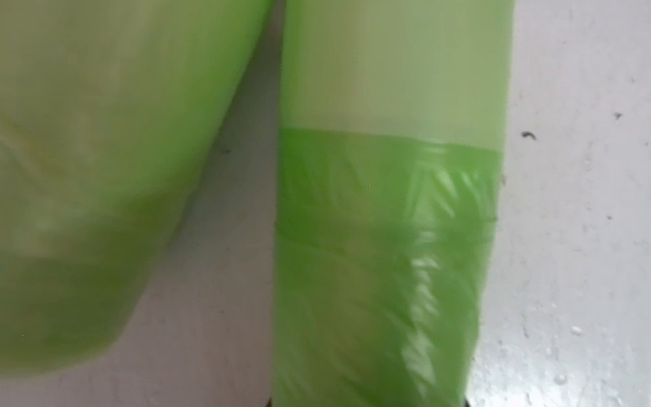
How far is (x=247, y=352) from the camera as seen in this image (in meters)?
0.113

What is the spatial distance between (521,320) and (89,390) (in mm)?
107

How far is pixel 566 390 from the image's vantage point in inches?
4.60

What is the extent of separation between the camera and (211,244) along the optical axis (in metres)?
0.109

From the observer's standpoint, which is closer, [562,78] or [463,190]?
[463,190]

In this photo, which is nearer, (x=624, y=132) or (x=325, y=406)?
(x=325, y=406)

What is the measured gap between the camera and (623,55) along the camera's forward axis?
10.7 cm

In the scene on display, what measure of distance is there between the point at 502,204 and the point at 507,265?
15mm

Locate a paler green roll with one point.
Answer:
(29,123)

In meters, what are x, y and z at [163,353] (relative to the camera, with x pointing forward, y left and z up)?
(0.112, 0.039, -0.033)

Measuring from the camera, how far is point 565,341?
0.378ft

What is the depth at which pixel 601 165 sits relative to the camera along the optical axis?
0.110m

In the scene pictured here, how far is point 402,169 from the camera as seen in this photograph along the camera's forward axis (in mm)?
65

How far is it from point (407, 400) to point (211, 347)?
60mm

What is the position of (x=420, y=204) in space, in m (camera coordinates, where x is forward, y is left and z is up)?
(0.065, -0.014, 0.000)

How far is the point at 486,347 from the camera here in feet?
0.375

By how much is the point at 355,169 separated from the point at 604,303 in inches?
3.55
